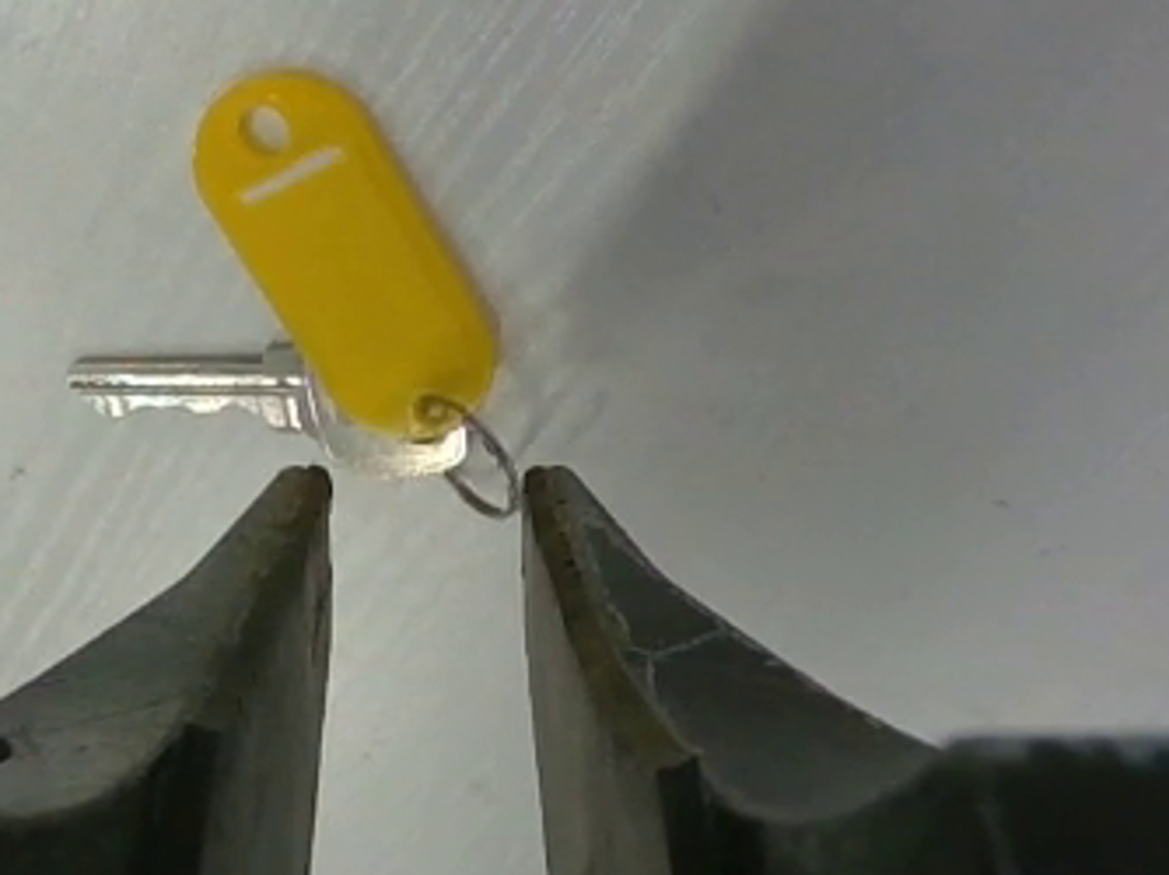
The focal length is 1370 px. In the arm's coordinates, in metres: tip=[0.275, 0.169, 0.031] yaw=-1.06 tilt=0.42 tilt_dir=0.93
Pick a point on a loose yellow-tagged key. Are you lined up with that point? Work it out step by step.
Loose yellow-tagged key: at (348, 292)
Where the gripper would land: (458, 396)
Error right in the picture: about -0.013 m
Error up in the picture: about 0.014 m
Picture right, in the arm's axes = (cos(yaw), sin(yaw)) = (cos(-1.06), sin(-1.06)) = (0.489, -0.872)
Picture up, in the arm's axes = (-sin(yaw), cos(yaw)) = (0.872, 0.489)
Move = error right * picture right + error up * picture up = -0.013 * (0.489, -0.872) + 0.014 * (0.872, 0.489) = (0.006, 0.018) m
Goal = tip + move = (0.275, 0.169) + (0.006, 0.018) = (0.281, 0.187) m
Distance to move = sqrt(0.006^2 + 0.018^2) = 0.019 m
Lined up (within 0.02 m)? 0.019 < 0.02, so yes
